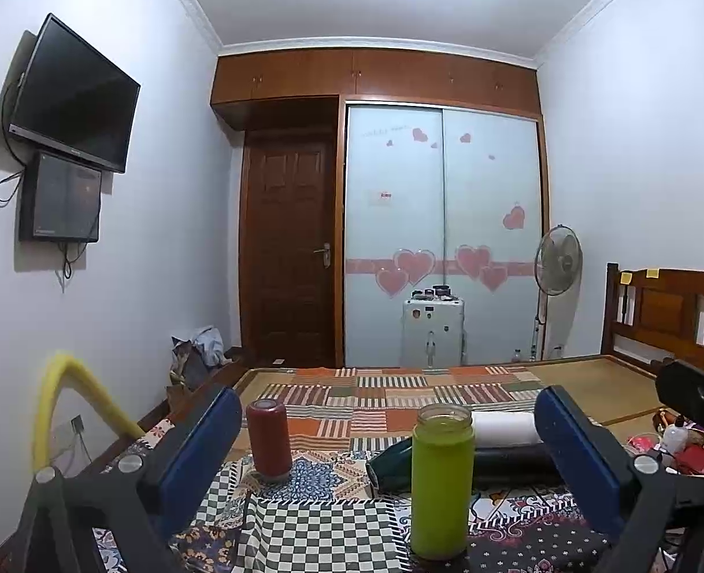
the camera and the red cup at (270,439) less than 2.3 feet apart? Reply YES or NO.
YES
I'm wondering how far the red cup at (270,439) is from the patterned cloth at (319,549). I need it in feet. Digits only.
0.6
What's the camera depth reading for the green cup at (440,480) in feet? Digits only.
0.9
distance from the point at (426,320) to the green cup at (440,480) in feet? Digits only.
5.9
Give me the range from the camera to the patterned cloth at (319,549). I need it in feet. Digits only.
1.1
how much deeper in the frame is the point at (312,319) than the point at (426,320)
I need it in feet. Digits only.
3.2
